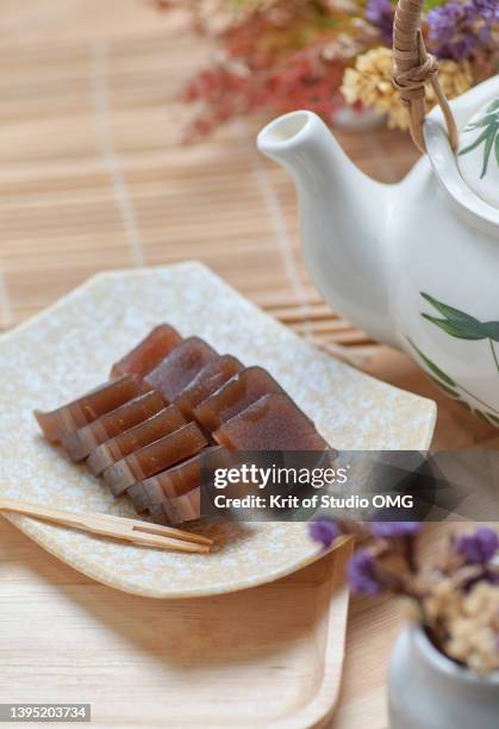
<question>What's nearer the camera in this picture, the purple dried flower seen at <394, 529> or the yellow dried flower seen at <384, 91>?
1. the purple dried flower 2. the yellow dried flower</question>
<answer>1</answer>
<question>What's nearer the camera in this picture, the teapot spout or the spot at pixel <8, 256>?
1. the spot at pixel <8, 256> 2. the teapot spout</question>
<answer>2</answer>
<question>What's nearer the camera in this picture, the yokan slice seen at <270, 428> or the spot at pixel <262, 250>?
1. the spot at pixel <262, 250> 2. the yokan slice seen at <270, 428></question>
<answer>2</answer>
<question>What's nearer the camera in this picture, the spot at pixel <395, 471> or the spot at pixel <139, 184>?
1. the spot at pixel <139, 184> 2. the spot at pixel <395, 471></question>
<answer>2</answer>
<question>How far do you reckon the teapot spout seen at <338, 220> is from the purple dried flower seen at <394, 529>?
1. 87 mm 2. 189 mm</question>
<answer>2</answer>
